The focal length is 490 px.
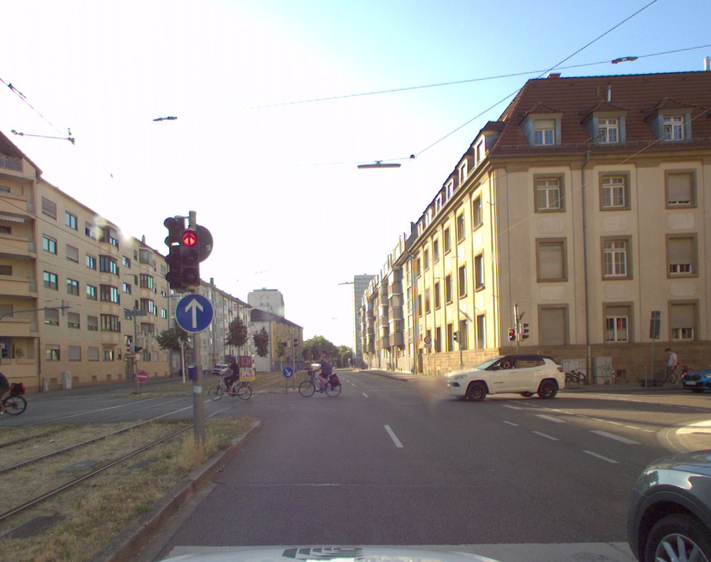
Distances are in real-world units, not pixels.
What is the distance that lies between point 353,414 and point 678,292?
828 inches

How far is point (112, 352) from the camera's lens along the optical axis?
45.9m

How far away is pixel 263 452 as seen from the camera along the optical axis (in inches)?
305

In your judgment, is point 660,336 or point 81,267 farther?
point 81,267

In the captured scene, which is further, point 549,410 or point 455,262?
point 455,262

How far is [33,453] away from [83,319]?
37395 mm

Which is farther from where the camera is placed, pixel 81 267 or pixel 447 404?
pixel 81 267

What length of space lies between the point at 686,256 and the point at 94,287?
43.9 meters

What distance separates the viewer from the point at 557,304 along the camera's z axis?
85.3 ft

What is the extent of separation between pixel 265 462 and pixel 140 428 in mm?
5476

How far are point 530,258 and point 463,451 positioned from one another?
1994 cm

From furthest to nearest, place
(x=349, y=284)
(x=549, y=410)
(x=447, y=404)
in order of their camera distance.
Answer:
(x=349, y=284) > (x=447, y=404) > (x=549, y=410)

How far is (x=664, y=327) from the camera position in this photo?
26079 mm

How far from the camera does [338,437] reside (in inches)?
366

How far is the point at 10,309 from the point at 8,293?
8.01 ft

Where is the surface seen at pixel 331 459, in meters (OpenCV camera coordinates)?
(-0.37, 2.74, 7.28)

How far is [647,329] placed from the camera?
25.9 meters

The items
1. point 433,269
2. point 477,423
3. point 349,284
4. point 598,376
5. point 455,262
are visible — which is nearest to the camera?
point 477,423

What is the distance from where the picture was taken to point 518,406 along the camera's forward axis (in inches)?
595

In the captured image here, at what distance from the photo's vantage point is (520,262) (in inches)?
1031

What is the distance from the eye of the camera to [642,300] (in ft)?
86.1

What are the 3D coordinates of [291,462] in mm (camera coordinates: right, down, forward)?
(-974, 2705, 7004)

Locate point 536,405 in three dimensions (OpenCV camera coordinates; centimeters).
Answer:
(565, 390, 1540)
